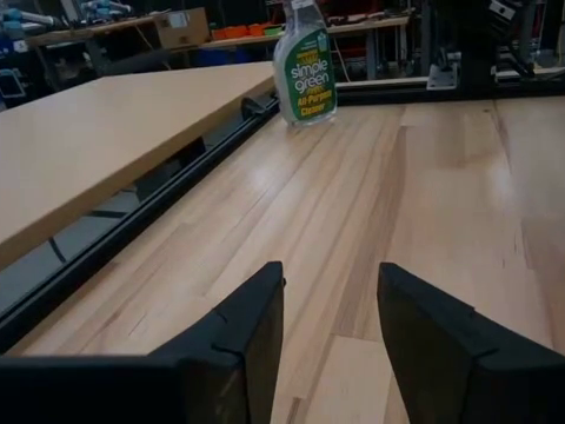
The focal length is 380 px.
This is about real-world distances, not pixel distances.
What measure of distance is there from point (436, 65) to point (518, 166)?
44.9 cm

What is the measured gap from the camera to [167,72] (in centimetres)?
121.1

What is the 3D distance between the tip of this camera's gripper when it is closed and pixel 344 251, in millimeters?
240

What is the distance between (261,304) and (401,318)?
1.33 inches

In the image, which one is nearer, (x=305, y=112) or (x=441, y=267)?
(x=441, y=267)

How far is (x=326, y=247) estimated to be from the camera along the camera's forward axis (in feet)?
1.164

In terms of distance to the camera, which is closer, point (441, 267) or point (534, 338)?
point (534, 338)

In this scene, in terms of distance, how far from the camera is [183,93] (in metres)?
0.897

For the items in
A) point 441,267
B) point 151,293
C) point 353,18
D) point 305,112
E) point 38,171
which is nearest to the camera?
point 441,267

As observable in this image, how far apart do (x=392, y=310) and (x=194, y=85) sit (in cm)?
96.6

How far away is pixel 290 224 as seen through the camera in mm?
402

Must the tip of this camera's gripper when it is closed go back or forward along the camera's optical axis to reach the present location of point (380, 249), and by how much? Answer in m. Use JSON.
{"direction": "forward", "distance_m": 0.230}

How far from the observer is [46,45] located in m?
3.150

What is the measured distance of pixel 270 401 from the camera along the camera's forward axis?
8.3cm

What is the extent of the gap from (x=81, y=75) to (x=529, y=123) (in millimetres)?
3700

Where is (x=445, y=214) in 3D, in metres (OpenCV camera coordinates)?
(0.161, 0.003, 0.366)

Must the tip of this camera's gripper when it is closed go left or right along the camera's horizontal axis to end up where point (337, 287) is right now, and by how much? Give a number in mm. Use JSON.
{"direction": "right", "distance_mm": 28}

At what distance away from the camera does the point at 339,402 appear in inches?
8.72

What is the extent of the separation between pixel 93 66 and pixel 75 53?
181mm

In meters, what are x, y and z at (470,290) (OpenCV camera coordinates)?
(0.140, 0.059, 0.275)

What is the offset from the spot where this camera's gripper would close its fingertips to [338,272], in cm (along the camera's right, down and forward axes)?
(3.1, 3.1, 21.3)

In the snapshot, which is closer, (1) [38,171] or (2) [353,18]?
(1) [38,171]

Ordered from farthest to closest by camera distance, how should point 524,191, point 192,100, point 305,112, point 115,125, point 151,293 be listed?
point 192,100 > point 115,125 > point 305,112 > point 524,191 > point 151,293

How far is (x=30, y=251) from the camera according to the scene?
42.1 cm

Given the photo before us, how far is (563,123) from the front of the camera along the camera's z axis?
1.641ft

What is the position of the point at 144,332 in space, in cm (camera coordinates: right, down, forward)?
(-10.8, 9.5, 30.3)

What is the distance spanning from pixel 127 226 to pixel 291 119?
0.352 metres
